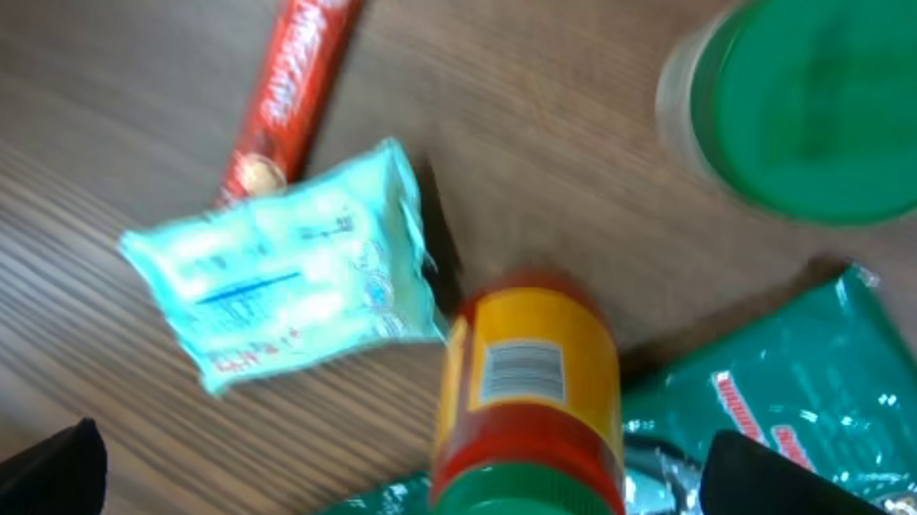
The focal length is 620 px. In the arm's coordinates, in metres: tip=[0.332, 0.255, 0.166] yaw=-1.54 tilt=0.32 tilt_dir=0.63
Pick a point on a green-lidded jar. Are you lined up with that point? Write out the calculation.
Green-lidded jar: at (833, 92)
Going straight down, the gripper lands at: (480, 247)
Gap right in the picture ≈ 0.091 m
Gap up in the picture ≈ 0.059 m
Picture right, in the arm's axes = (cos(yaw), sin(yaw)) = (cos(-1.54), sin(-1.54)) = (0.031, -1.000)
Picture up, in the arm's axes = (-sin(yaw), cos(yaw)) = (1.000, 0.031)
Move = gap right · picture right + gap up · picture up = 0.091 · (0.031, -1.000) + 0.059 · (1.000, 0.031) = (0.062, -0.089) m
Goal = tip + move = (0.332, 0.255) + (0.062, -0.089) = (0.394, 0.166) m
Length of the move = √(0.062² + (-0.089)²) = 0.108 m
Lined up (within 0.02 m)? 0.108 ≥ 0.02, so no
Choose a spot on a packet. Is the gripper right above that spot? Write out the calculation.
Packet: at (284, 274)
Going straight down, the gripper lands at: (480, 247)
Gap right in the picture ≈ -0.075 m
Gap up in the picture ≈ -0.009 m
Picture right, in the arm's axes = (cos(yaw), sin(yaw)) = (cos(-1.54), sin(-1.54)) = (0.031, -1.000)
Picture up, in the arm's axes = (-sin(yaw), cos(yaw)) = (1.000, 0.031)
Move = gap right · picture right + gap up · picture up = -0.075 · (0.031, -1.000) + (-0.009) · (1.000, 0.031) = (-0.011, 0.075) m
Goal = tip + move = (0.332, 0.255) + (-0.011, 0.075) = (0.321, 0.330) m
Length of the move = √((-0.011)² + 0.075²) = 0.076 m
Lined up (within 0.02 m)? 0.076 ≥ 0.02, so no
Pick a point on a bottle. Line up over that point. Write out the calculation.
Bottle: at (527, 470)
Going straight down, the gripper lands at: (480, 247)
Gap right in the picture ≈ 0.019 m
Gap up in the picture ≈ -0.019 m
Picture right, in the arm's axes = (cos(yaw), sin(yaw)) = (cos(-1.54), sin(-1.54)) = (0.031, -1.000)
Picture up, in the arm's axes = (-sin(yaw), cos(yaw)) = (1.000, 0.031)
Move = gap right · picture right + gap up · picture up = 0.019 · (0.031, -1.000) + (-0.019) · (1.000, 0.031) = (-0.018, -0.020) m
Goal = tip + move = (0.332, 0.255) + (-0.018, -0.020) = (0.314, 0.235) m
Length of the move = √((-0.018)² + (-0.020)²) = 0.027 m
Lined up before the move (within 0.02 m)? 0.027 ≥ 0.02, so no
